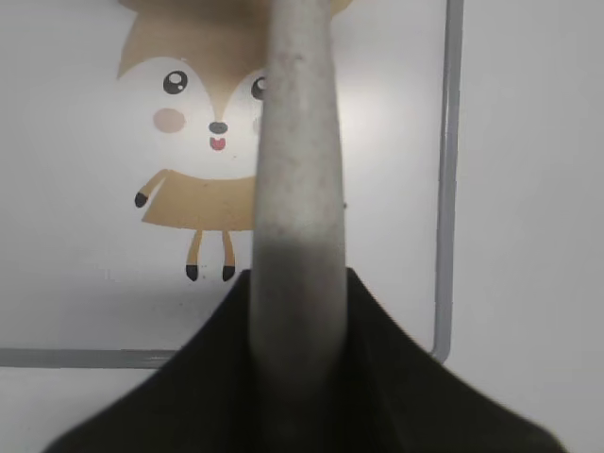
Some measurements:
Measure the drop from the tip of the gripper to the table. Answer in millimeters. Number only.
92
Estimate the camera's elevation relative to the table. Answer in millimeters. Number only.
212
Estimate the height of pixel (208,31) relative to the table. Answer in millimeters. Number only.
0
